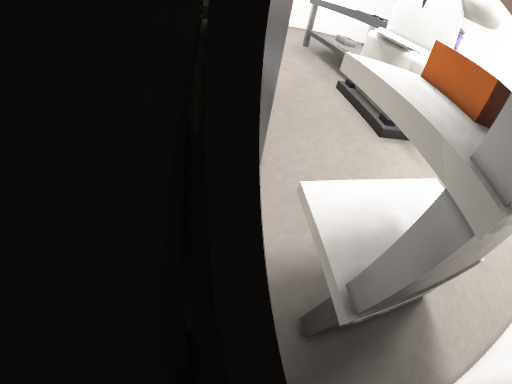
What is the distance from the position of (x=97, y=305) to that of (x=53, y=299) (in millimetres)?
62

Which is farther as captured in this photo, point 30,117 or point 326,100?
point 326,100

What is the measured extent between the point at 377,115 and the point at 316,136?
661 millimetres

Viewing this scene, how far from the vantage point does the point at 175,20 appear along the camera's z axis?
561mm

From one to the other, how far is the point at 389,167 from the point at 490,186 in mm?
1323

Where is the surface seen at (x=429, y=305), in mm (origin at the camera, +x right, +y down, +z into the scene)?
(746, 488, 762)

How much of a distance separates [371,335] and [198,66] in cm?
232.3

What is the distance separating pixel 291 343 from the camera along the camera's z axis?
65.3 cm

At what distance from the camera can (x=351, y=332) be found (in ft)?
2.257

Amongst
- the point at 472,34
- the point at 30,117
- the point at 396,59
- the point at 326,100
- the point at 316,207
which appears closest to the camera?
the point at 30,117

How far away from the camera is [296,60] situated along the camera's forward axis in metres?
2.476

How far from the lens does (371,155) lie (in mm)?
1388

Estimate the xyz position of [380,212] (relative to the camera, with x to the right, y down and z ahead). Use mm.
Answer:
(350, 58, 611)

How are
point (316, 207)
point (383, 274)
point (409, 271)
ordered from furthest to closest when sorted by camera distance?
point (316, 207) > point (383, 274) > point (409, 271)

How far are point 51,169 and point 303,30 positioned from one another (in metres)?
5.498

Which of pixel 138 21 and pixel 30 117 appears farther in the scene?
pixel 138 21

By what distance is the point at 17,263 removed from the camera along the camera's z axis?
2.70 inches

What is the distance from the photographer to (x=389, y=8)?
13.176ft

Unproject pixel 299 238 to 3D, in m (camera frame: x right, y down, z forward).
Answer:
(0.172, 0.183, 0.925)

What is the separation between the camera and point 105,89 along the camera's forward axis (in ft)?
0.588

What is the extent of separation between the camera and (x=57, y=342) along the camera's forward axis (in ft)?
0.272

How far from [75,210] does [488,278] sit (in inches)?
67.48
